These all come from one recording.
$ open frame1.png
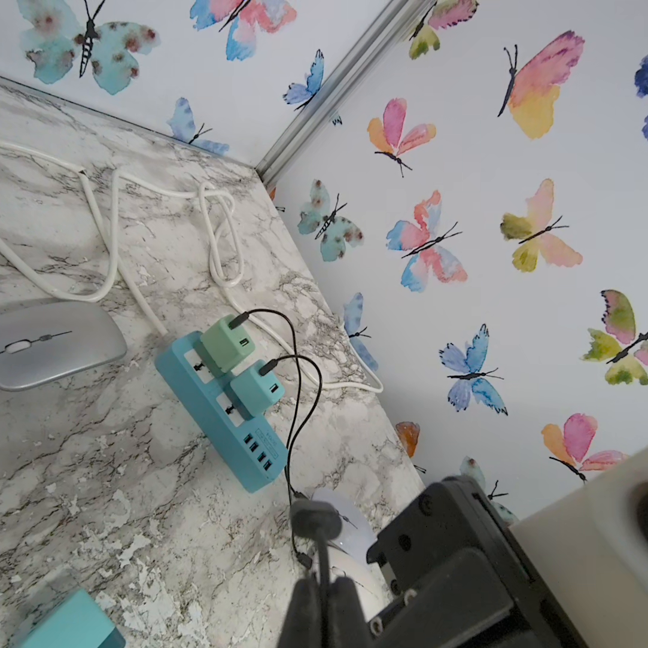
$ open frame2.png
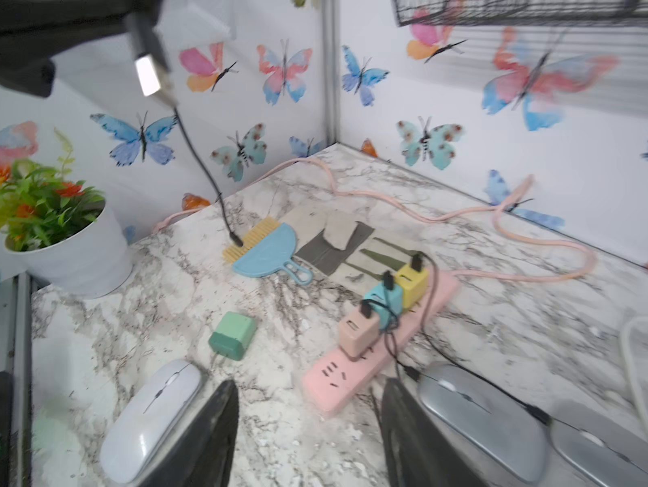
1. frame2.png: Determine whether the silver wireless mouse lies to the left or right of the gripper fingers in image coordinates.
Right
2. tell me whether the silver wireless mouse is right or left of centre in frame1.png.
Left
